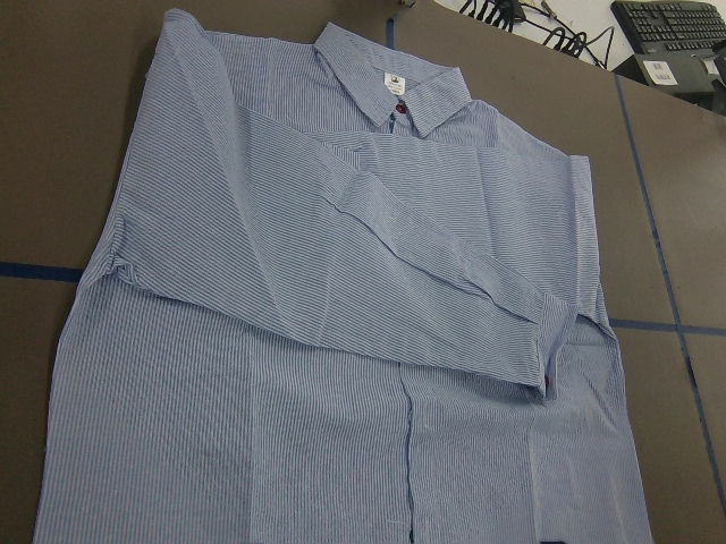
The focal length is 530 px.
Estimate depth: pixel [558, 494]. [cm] 49.7 cm.
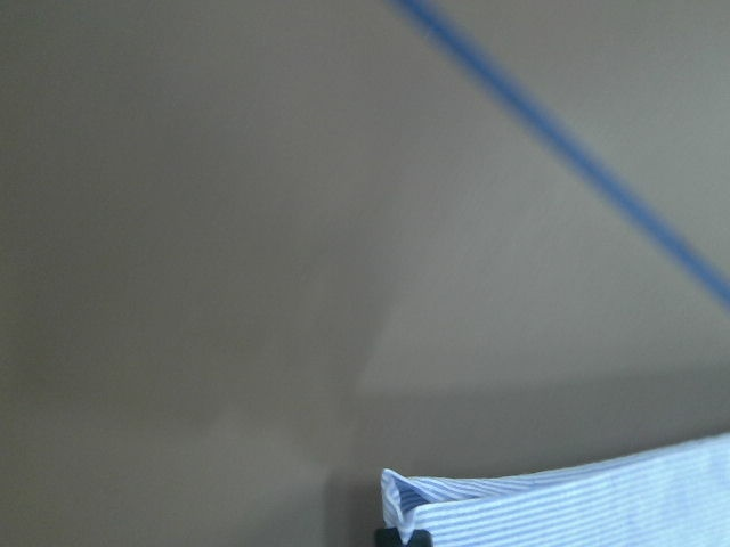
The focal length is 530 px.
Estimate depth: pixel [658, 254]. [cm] 24.7 cm.
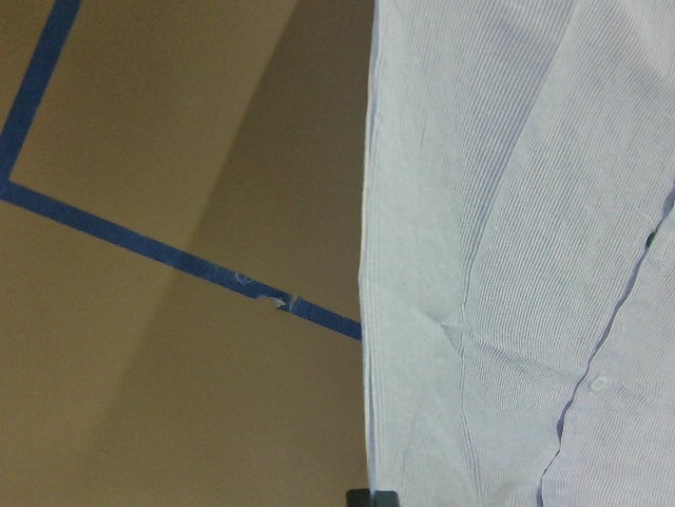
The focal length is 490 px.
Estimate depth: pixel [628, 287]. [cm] 31.9 cm.
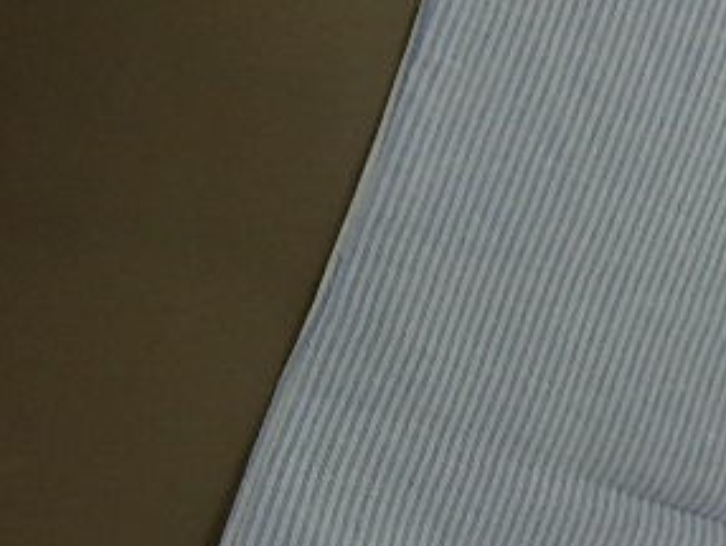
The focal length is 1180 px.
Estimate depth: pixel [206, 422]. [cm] 22.9 cm.
